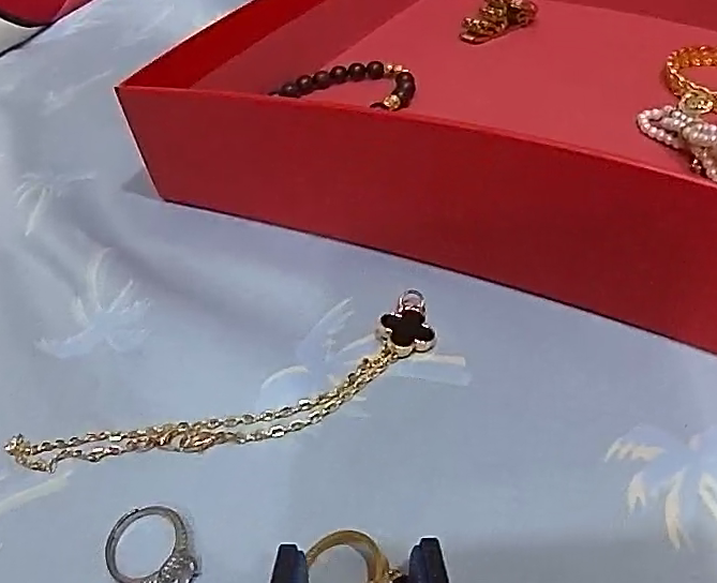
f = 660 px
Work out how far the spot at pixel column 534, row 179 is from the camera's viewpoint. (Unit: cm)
Around 15.0 centimeters.

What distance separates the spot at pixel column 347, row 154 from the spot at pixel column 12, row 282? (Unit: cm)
13.1 centimeters or so.

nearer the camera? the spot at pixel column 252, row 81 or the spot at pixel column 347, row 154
The nearer one is the spot at pixel column 347, row 154.

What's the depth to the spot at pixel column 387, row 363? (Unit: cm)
Approximately 16.3 centimeters.

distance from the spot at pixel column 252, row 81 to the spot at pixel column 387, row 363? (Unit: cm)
15.7 centimeters

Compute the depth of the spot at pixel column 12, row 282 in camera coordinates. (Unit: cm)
21.6 centimeters from the camera.

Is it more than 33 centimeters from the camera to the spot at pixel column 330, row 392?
No

